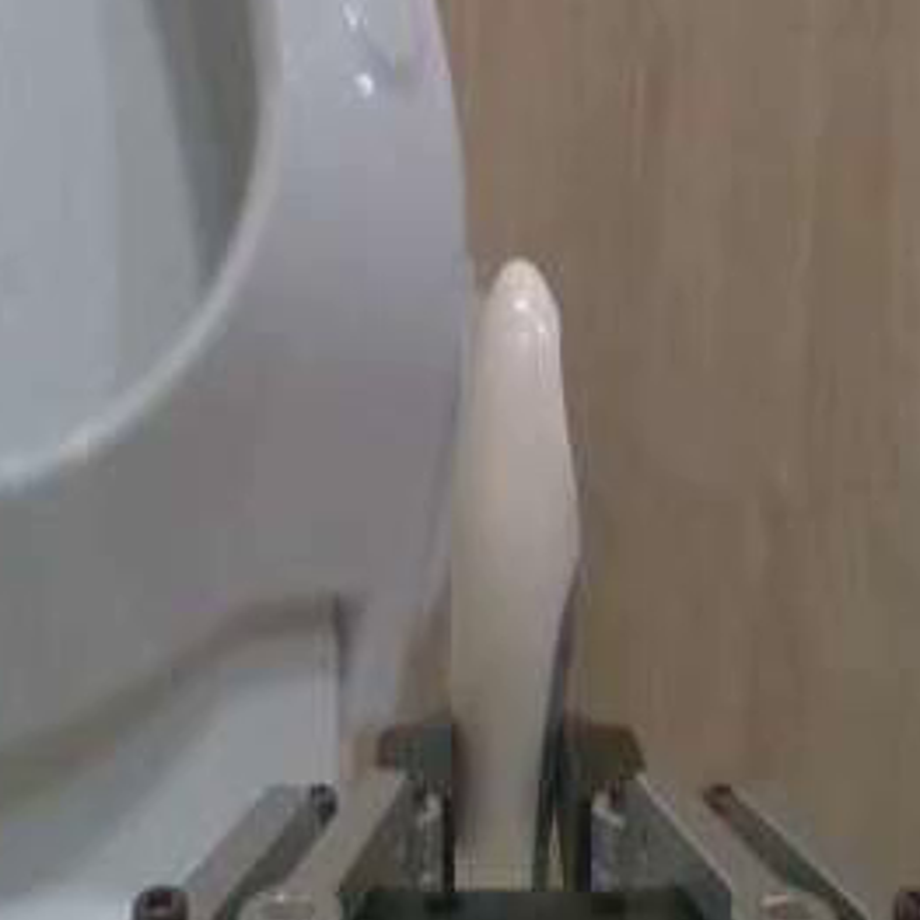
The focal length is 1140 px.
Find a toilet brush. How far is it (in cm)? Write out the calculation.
Pixel: (519, 494)
Edge pixels: (449, 570), (578, 578)
Size in the image = sqrt((578 - 449)**2 + (578 - 570)**2) = 129 px
Physical size ~ 2.1 cm
Distance from the camera = focal length * physical size / size in the image = 1140 * 2.1 / 129 = 18.6 cm
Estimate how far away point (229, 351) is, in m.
0.346
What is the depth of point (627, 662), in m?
0.761
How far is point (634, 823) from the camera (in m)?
0.155
